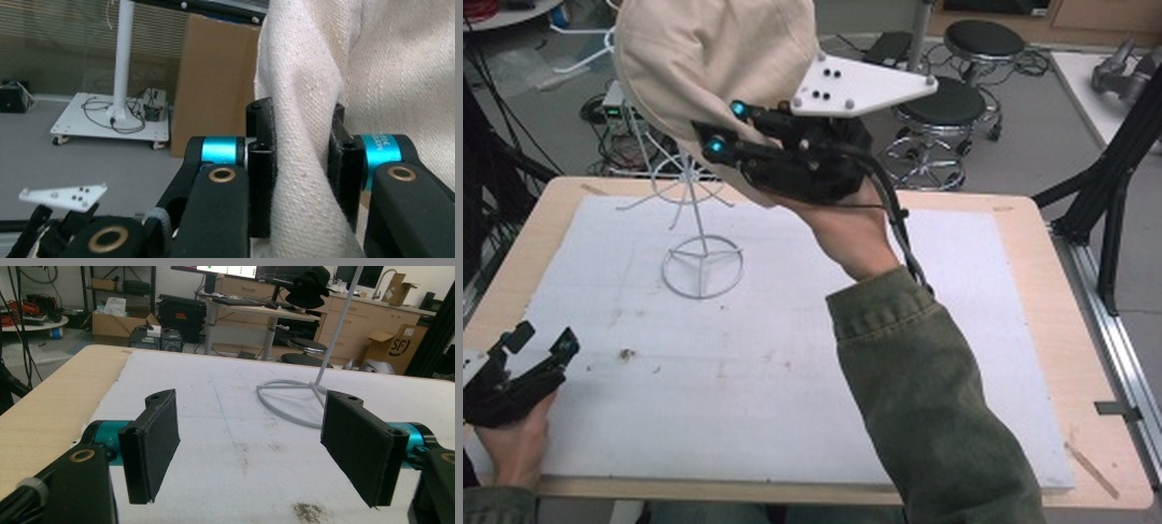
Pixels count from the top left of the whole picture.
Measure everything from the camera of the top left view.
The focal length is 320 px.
Determine whether the surface at 171,83 is located at a distance greater than 5 m from the camera. Reply YES or NO.
=> NO.
From this vantage point, how far off is the surface at 82,109?
=> 2.22 m.
Which lies at a shorter distance from the camera: the surface at 51,38 or the surface at 221,128?
=> The surface at 221,128.
how far away is the surface at 15,109 from the camera in this shot
=> 2.21 m.
How far from the camera would you say the surface at 225,100 is?
=> 1.91 m.
The surface at 48,174: more than 3 m from the lens or not? Reply YES or NO.
=> NO.
